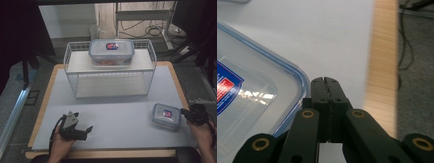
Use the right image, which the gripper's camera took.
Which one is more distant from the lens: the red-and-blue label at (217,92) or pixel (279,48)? Pixel (279,48).
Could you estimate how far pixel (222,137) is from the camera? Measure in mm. About 120 mm.
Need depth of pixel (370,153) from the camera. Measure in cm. About 5.0 cm.
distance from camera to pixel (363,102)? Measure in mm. About 153 mm.
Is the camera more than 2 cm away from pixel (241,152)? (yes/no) Yes.
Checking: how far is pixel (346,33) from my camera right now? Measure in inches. About 7.3 in.
